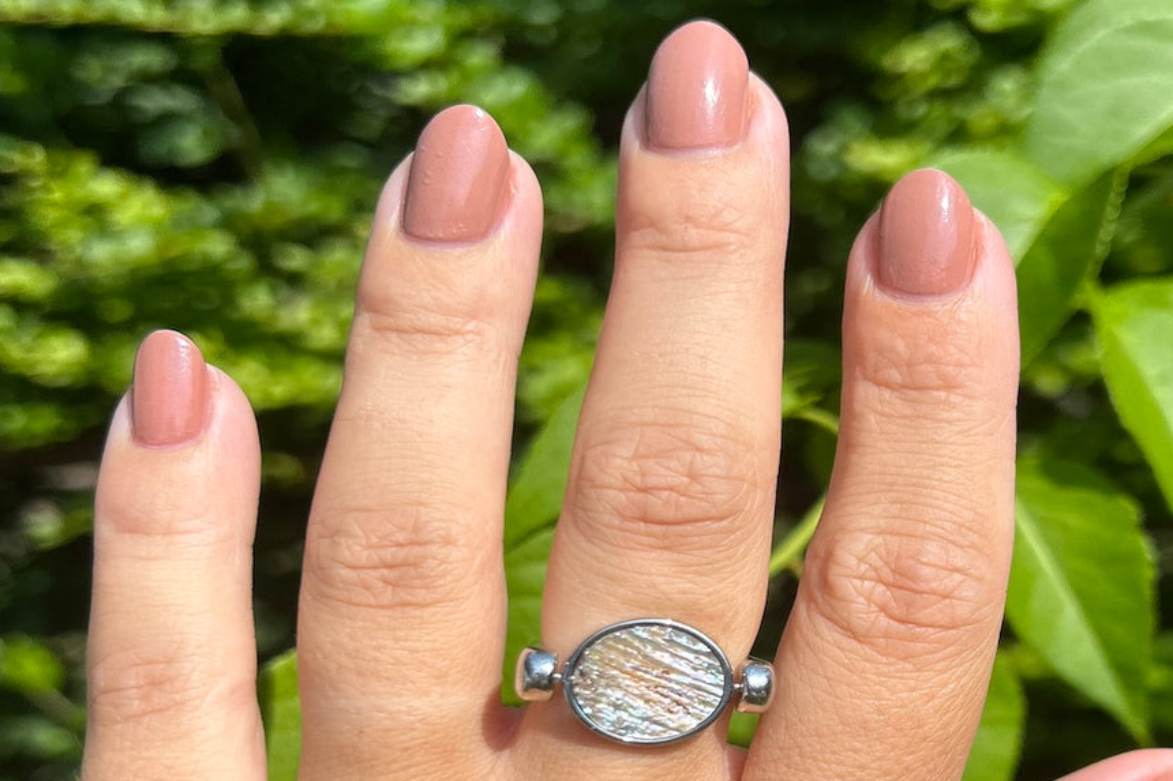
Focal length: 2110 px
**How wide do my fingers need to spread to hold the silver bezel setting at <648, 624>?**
0.7 in

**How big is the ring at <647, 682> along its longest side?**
1.0 in

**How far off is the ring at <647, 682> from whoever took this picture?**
8.1 in

